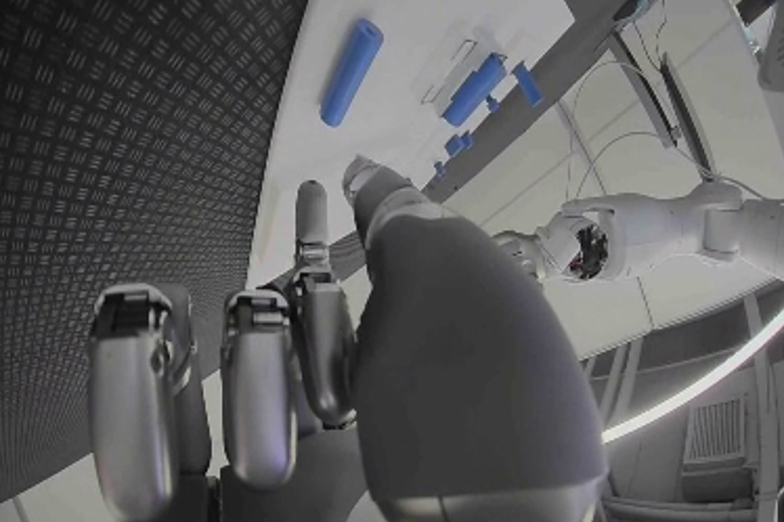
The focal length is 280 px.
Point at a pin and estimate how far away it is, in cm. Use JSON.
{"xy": [355, 72], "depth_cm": 11.8}
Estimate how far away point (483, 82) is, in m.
0.191
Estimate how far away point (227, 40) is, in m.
0.085
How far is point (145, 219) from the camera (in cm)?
12.4
